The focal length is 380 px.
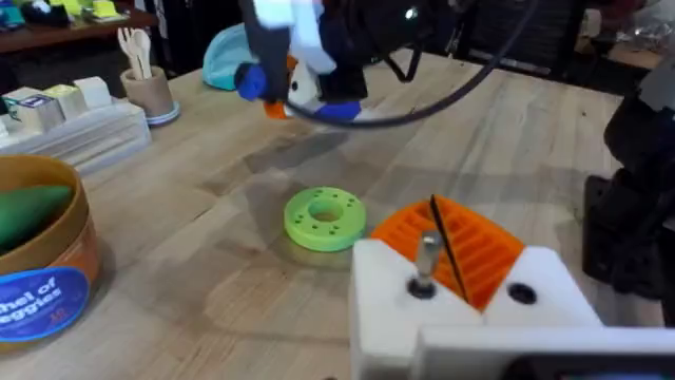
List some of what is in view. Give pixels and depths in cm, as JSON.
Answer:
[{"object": "bucket", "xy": [38, 263], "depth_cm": 25.5}, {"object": "lime-green disc", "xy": [324, 220], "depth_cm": 42.2}]

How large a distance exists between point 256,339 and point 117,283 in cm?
14.1

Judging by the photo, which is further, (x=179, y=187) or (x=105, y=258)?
(x=179, y=187)

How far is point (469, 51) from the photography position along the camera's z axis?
65.80 inches

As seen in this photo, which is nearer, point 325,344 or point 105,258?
point 325,344

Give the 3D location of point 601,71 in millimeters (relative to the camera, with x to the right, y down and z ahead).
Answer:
(944, -433, 1355)

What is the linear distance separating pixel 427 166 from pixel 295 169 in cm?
18.2

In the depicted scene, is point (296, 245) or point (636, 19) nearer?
point (296, 245)

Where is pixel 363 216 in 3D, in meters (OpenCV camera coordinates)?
(0.031, 0.025, 0.411)

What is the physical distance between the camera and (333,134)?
586 mm

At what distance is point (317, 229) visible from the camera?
38.9 cm

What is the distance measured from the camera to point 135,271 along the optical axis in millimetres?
355

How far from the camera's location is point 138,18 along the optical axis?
1.38 meters

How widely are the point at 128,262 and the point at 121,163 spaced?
182 mm

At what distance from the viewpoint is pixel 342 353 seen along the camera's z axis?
30.5 cm

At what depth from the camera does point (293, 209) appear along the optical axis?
412 mm

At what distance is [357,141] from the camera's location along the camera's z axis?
57.3cm

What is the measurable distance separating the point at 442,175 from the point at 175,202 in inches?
13.25
